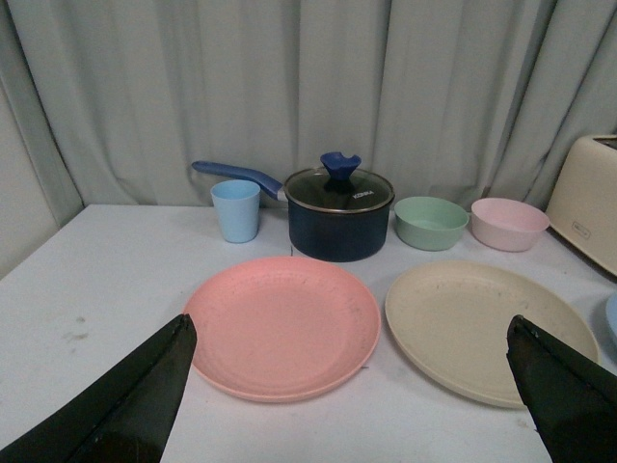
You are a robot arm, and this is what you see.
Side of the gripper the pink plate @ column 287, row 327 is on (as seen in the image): left
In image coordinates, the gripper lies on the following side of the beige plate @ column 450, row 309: left.
